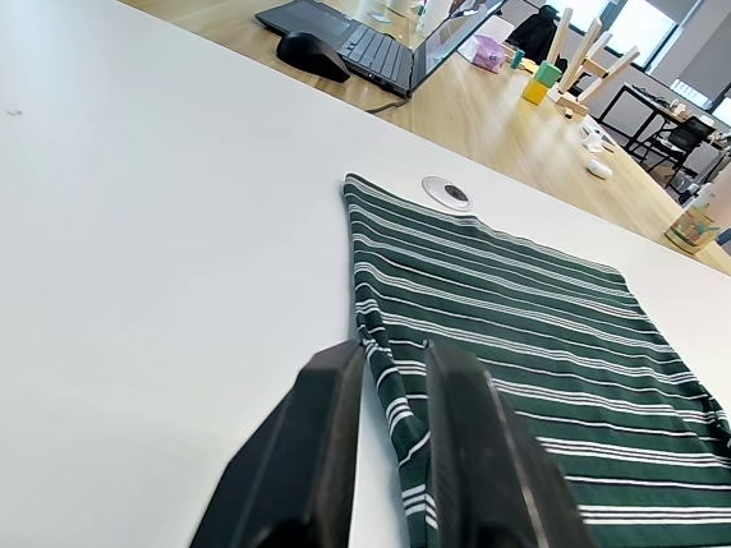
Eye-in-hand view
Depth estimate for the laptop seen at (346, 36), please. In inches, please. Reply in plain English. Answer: The range from the camera to the laptop seen at (346, 36) is 27.2 in.
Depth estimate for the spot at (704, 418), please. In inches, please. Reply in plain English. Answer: The range from the camera to the spot at (704, 418) is 11.2 in.
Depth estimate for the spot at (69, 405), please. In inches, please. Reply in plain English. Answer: The range from the camera to the spot at (69, 405) is 6.0 in.
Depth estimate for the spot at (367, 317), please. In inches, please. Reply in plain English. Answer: The range from the camera to the spot at (367, 317) is 9.0 in.
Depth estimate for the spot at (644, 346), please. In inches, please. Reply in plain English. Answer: The range from the camera to the spot at (644, 346) is 13.3 in.
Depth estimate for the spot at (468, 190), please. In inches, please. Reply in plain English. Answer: The range from the camera to the spot at (468, 190) is 17.5 in.
